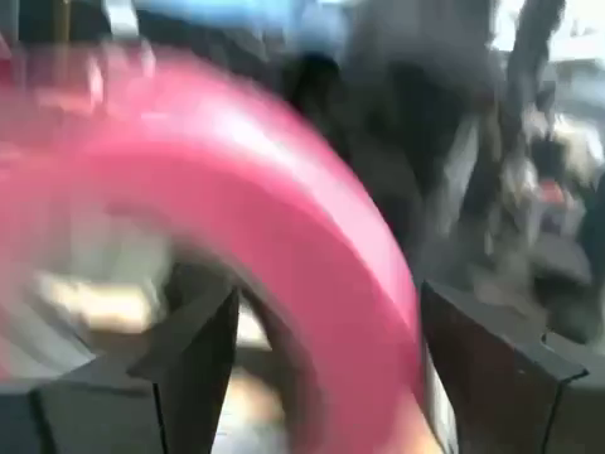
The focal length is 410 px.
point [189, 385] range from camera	0.07 meters.
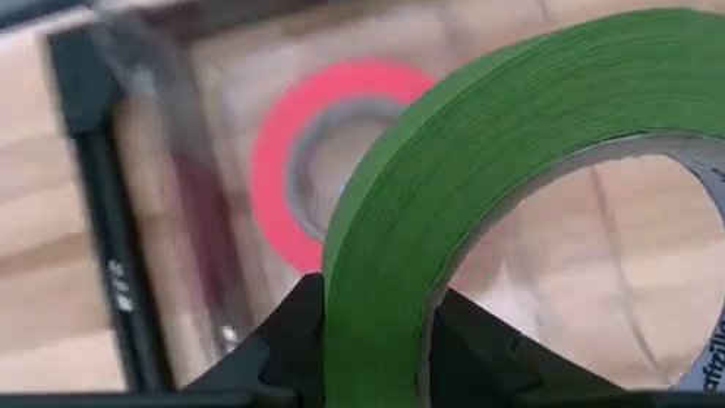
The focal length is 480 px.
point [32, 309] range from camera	0.29 meters.
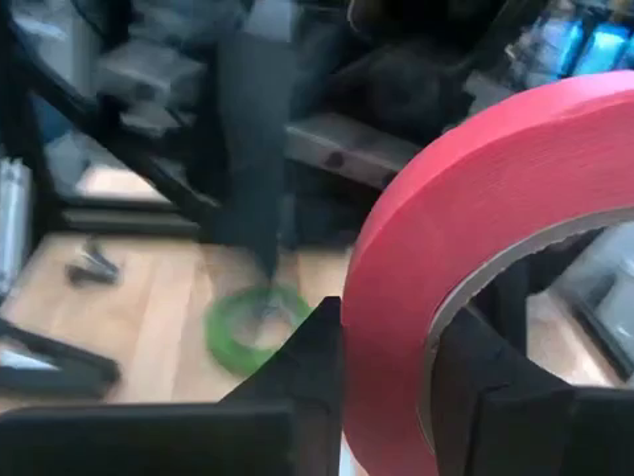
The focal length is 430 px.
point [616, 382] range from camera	0.51 meters.
